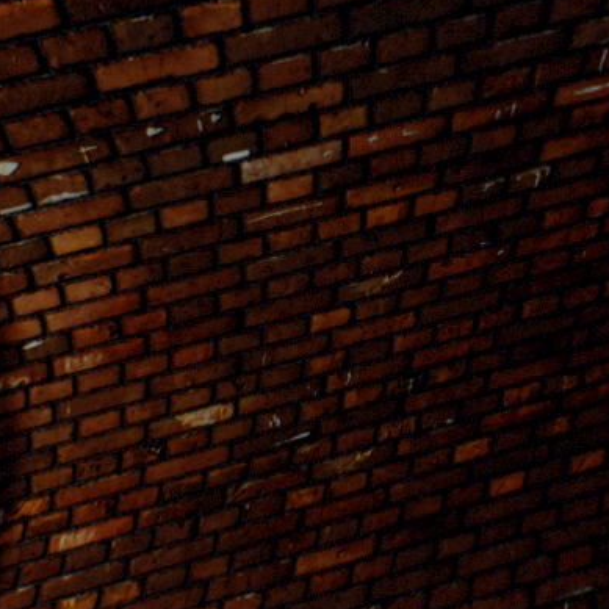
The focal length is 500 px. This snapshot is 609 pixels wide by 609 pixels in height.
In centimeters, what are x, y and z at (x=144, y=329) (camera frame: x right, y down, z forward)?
(-56, 8, 191)

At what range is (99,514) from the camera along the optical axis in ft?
7.09

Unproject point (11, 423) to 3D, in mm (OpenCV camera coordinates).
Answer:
(-1060, 426, 2068)

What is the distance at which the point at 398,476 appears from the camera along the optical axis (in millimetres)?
2059

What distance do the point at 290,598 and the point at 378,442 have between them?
689 millimetres

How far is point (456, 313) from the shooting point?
1.90 m

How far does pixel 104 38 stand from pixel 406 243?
1.10 metres

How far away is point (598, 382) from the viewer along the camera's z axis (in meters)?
1.95

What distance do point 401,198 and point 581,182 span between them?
2.21ft

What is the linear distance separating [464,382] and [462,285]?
1.34 ft

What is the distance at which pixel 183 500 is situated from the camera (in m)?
2.13

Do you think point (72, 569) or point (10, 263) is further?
point (72, 569)

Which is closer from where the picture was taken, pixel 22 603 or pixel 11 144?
pixel 11 144

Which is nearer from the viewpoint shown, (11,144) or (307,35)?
(307,35)

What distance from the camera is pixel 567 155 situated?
1620 mm

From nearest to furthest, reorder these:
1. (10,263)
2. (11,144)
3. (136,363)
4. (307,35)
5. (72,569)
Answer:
(307,35) → (11,144) → (10,263) → (136,363) → (72,569)

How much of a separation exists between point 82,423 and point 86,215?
842mm

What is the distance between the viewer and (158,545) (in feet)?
7.09

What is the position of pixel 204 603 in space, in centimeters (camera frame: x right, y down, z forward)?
(-37, 115, 214)

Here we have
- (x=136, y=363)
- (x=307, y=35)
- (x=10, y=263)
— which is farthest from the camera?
(x=136, y=363)

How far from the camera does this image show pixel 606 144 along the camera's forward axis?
5.26 feet

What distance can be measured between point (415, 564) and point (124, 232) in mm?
1664

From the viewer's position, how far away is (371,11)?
129 centimetres
